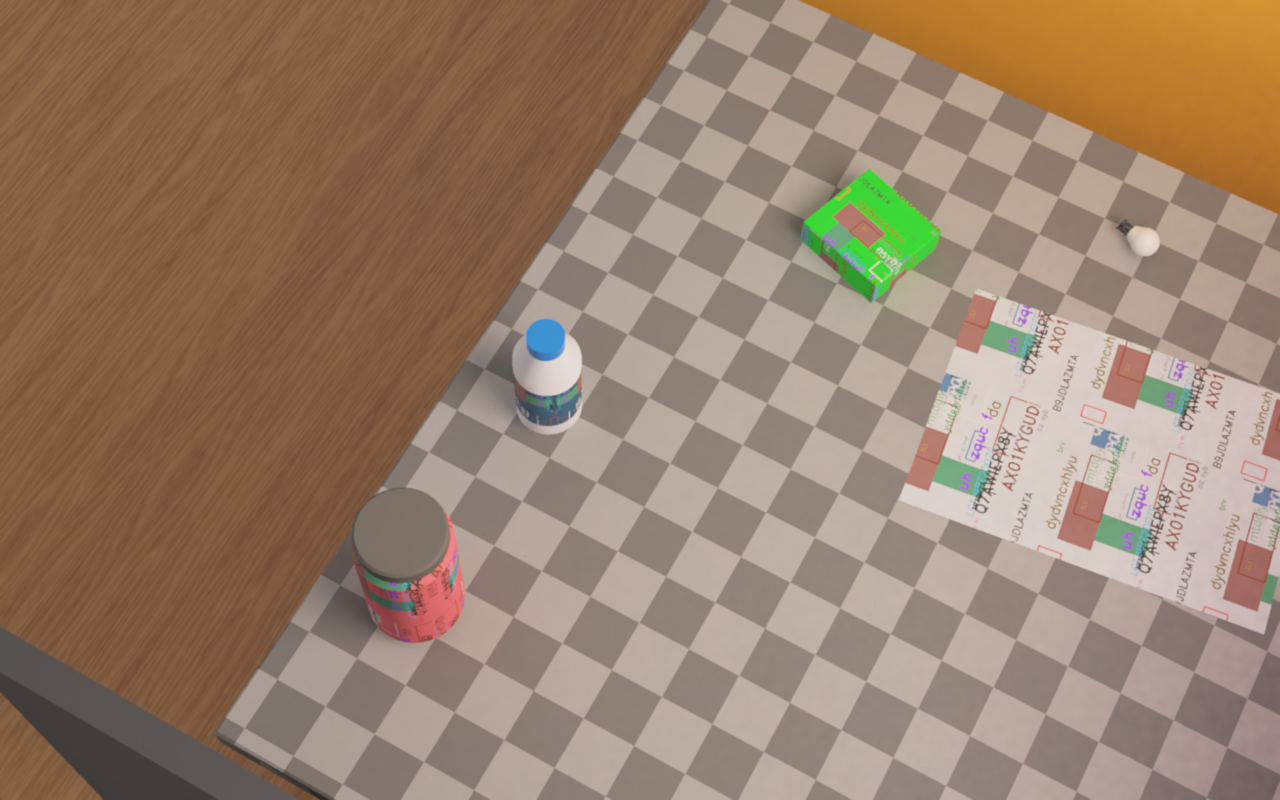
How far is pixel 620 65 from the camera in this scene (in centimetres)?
271.5

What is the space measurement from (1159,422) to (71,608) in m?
1.435

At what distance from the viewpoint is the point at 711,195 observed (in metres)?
1.578

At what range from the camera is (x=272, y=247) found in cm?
256.1

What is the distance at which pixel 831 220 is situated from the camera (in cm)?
153.4

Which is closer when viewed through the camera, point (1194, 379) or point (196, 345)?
point (1194, 379)

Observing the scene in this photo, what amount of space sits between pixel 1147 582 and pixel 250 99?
1.681 m

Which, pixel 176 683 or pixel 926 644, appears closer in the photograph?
pixel 926 644

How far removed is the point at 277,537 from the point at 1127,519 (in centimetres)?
125.8

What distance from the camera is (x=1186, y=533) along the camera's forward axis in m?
1.447

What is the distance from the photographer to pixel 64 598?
2.324 meters

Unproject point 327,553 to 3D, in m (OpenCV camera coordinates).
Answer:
(-0.404, 0.198, 2.359)

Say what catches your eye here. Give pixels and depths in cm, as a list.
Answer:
- bulb [1139,238]: 154.3 cm

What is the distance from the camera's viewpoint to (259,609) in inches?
91.47

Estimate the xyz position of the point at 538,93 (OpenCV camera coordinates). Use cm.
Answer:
(-15.0, -45.1, 268.9)

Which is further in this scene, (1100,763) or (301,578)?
(301,578)

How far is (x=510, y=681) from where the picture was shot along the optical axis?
4.527 ft

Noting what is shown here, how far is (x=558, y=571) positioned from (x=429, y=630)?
115 mm
